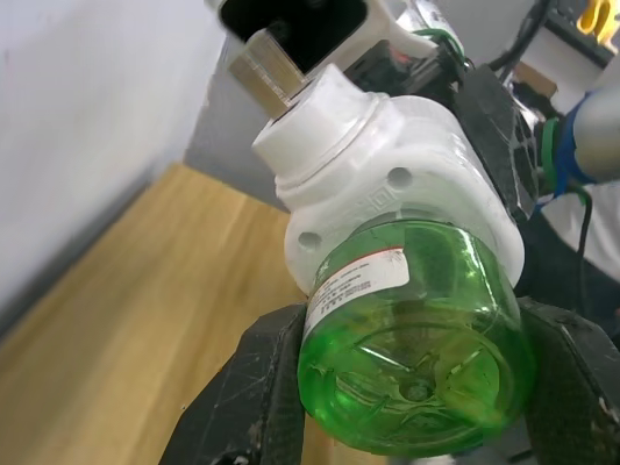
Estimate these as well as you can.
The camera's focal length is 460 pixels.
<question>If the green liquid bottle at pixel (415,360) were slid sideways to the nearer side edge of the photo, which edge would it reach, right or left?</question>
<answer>right</answer>
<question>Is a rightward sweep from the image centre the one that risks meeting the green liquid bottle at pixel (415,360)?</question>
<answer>yes</answer>
